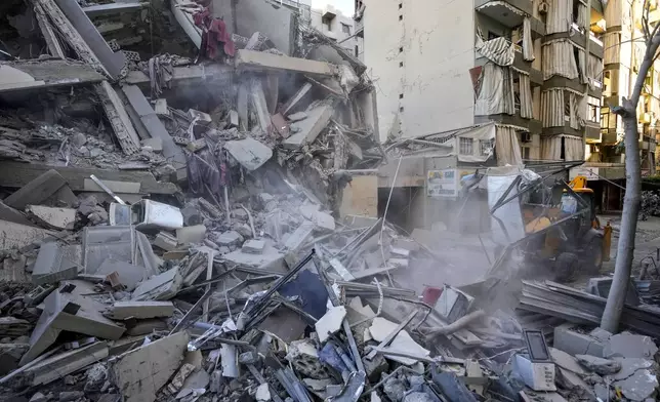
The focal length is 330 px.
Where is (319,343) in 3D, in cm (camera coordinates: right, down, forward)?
(-12, 162, 373)

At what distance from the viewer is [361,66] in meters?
12.7

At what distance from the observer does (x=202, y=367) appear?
365cm

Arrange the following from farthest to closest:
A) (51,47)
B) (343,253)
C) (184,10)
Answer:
(184,10) > (51,47) > (343,253)

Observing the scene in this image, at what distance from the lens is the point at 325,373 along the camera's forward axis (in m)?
3.48

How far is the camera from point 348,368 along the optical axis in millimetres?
3379

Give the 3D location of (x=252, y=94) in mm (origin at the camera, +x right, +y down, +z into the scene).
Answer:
(-2462, -3375, 10375)

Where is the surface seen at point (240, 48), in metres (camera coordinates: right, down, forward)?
(-2.93, -4.97, 10.65)

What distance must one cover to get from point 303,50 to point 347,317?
10807mm

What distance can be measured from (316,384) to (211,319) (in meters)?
1.90

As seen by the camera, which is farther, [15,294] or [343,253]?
[343,253]

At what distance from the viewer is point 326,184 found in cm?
980

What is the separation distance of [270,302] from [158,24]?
11.8m

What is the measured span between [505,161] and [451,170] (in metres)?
3.51

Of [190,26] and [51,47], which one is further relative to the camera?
[190,26]

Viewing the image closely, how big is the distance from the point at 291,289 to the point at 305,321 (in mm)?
551

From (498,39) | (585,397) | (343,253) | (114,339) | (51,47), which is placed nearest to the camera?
(585,397)

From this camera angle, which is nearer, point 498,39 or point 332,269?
point 332,269

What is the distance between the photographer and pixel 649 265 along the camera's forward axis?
6.91 metres

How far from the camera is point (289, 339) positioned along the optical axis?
13.2ft

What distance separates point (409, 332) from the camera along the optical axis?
397 centimetres

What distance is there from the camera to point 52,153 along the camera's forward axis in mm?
6742

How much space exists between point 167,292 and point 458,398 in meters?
3.67
